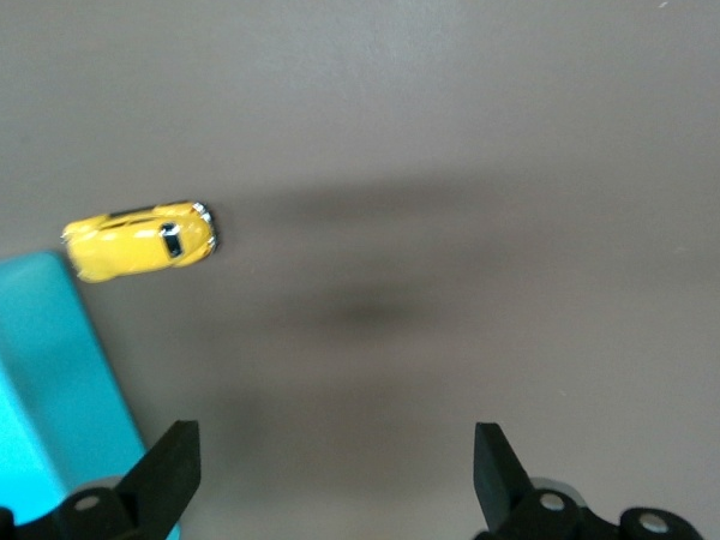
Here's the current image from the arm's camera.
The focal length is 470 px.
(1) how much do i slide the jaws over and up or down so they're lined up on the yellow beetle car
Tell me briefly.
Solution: You'd go 12.8 cm left and 6.3 cm up.
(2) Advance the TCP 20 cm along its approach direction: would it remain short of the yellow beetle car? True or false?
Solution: False
